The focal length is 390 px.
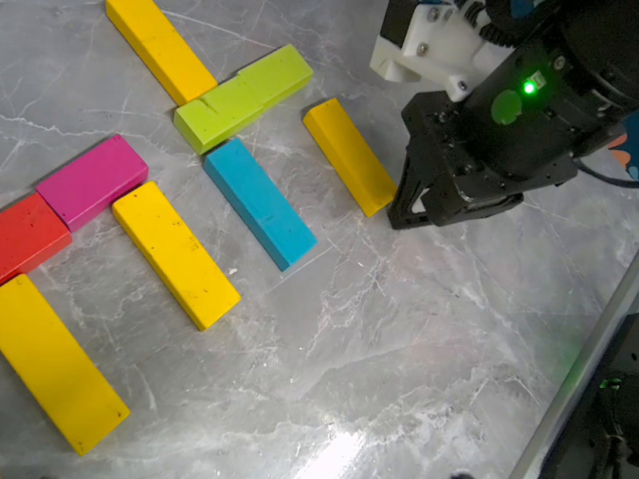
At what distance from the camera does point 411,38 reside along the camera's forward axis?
0.268m

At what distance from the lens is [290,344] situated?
0.832 feet

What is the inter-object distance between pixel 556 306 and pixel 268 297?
0.889 feet

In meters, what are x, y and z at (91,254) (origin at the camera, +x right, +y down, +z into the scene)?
(-0.137, 0.008, 0.217)

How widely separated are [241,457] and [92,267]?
0.137 m

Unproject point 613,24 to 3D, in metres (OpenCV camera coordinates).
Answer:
(0.117, -0.081, 0.186)

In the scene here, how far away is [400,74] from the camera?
0.290 m

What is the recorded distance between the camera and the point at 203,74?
0.282 m

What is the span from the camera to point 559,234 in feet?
1.362

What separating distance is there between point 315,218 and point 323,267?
0.036m

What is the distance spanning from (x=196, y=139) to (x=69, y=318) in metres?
0.135

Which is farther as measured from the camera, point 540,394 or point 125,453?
point 540,394

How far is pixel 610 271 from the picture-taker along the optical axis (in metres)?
0.431

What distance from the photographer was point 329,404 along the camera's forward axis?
0.251 m

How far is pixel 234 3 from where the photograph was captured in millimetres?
338

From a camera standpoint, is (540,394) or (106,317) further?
(540,394)

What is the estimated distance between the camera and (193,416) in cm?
21.1

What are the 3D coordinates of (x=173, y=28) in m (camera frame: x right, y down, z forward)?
(-0.108, -0.142, 0.283)

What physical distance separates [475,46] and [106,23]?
0.249 m

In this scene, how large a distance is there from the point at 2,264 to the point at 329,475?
0.219m

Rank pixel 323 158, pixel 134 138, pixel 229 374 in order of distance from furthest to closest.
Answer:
pixel 323 158 > pixel 134 138 > pixel 229 374

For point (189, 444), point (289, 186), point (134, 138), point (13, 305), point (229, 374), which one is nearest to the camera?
point (13, 305)

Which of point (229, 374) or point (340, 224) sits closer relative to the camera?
point (229, 374)
